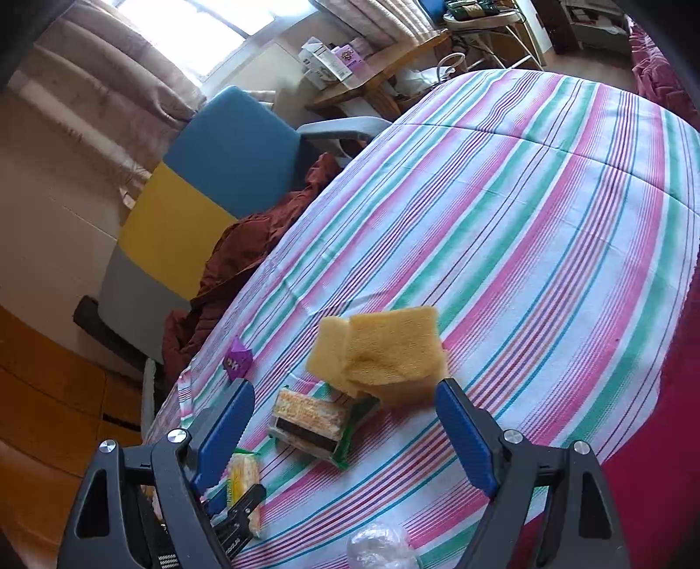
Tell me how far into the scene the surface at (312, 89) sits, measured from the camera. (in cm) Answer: 96.2 centimeters
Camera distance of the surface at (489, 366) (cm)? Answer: 16.3 centimeters
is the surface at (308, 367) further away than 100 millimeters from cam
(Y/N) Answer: Y
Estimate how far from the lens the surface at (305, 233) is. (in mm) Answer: 407 millimeters
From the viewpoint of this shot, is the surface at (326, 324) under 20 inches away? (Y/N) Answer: Y
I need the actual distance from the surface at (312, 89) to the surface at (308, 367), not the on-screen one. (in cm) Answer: 130.9 centimeters
